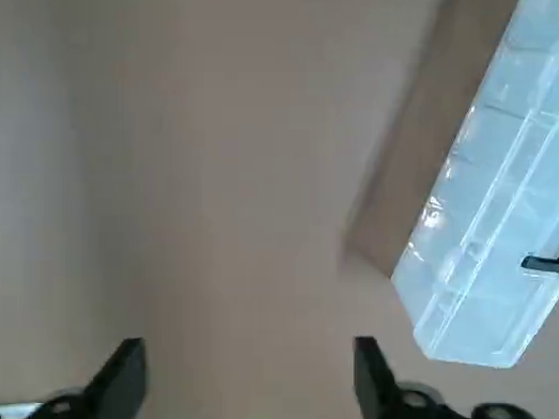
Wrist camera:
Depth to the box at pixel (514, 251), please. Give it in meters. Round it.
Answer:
I'd say 0.40 m.
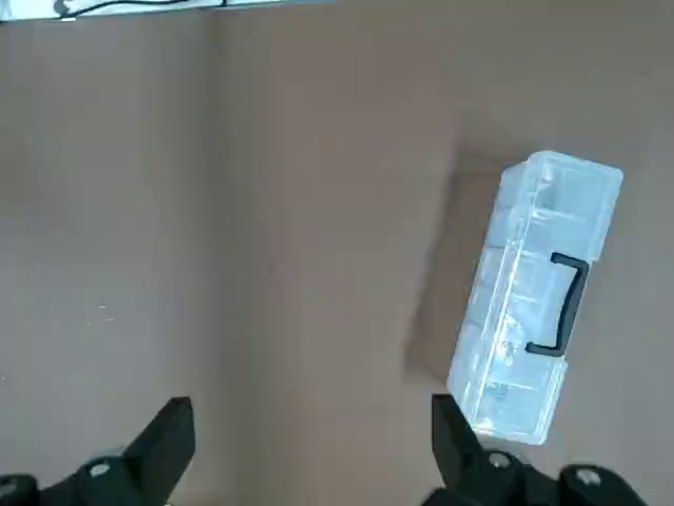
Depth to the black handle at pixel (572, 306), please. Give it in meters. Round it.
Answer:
I'd say 0.50 m.
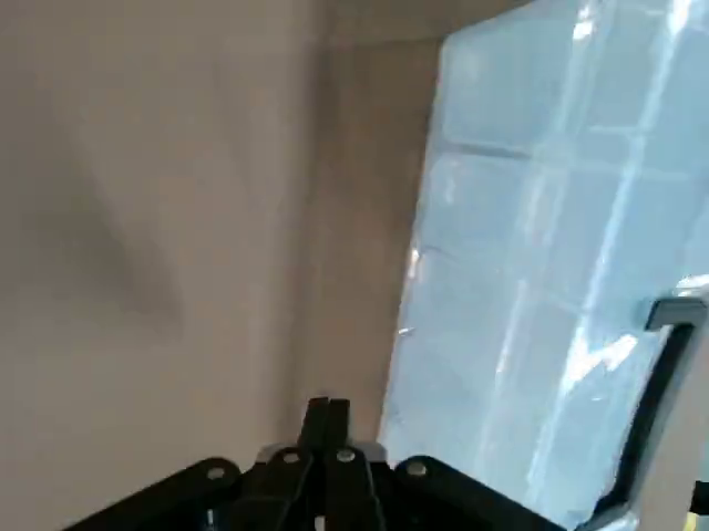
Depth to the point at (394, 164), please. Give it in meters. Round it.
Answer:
I'd say 0.24 m.
